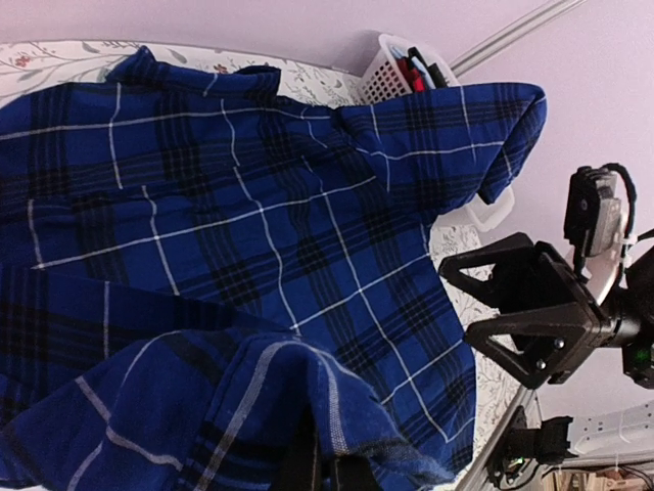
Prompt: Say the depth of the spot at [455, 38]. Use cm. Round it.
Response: 58 cm

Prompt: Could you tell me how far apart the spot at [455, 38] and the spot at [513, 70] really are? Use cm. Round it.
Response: 16 cm

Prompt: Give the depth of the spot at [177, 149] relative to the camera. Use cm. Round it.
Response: 30 cm

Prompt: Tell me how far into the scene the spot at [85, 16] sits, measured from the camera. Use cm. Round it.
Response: 26 cm

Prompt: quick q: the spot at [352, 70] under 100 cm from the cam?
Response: yep

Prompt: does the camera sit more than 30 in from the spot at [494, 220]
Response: nope

